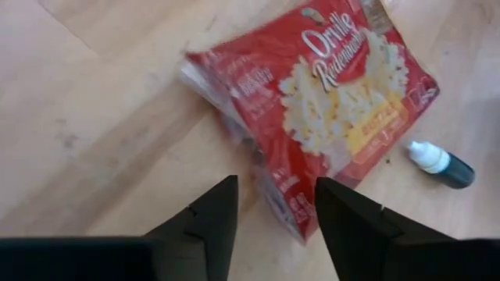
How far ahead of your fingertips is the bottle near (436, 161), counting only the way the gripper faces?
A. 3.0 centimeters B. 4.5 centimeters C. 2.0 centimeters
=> B
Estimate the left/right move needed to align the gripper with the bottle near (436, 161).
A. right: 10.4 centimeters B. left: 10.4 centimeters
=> A
